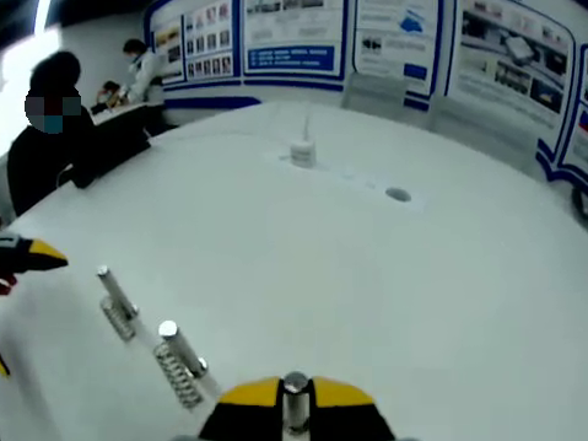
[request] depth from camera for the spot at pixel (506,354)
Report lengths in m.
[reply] 0.15 m
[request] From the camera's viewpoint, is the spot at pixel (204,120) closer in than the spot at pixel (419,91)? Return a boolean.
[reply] true
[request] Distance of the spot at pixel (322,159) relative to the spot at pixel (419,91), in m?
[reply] 1.69 m
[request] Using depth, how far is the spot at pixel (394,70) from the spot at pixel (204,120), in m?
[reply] 1.60 m
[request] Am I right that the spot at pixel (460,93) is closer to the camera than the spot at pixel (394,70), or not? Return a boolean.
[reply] true
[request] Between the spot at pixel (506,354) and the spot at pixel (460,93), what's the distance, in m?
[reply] 1.93 m
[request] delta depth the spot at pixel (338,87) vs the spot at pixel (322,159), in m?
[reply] 1.54 m
